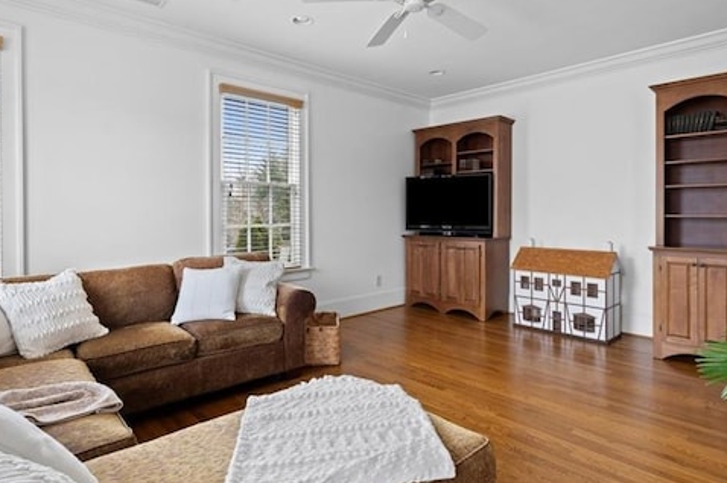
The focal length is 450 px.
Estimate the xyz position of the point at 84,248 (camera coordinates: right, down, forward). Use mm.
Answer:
(-2042, 42, 3385)

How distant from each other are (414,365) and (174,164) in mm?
2575

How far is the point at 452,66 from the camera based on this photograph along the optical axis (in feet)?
14.7

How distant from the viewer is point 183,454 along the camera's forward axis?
4.91 feet

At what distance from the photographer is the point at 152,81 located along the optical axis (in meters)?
3.63

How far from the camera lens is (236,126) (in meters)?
4.18

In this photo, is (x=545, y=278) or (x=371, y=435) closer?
(x=371, y=435)

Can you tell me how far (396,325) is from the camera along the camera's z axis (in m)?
4.77

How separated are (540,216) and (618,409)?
259 centimetres

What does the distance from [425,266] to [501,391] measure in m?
2.52

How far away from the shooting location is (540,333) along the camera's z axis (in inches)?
175

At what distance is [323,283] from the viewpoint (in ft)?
16.0

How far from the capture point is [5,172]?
10.0ft

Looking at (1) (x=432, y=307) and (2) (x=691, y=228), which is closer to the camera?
(2) (x=691, y=228)

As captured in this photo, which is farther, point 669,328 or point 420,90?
point 420,90

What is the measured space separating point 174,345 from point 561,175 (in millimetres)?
4063

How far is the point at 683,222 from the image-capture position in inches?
158

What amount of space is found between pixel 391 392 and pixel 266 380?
1.76 m

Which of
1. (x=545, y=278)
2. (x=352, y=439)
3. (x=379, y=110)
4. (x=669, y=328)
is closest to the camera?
(x=352, y=439)

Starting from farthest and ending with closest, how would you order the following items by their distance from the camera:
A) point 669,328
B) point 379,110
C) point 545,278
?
point 379,110 > point 545,278 > point 669,328

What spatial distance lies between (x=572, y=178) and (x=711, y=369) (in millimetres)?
2901

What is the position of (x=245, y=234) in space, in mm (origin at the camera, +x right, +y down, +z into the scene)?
(-1115, -74, 4323)

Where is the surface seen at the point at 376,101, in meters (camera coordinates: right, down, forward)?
(0.16, -1.70, 5.32)
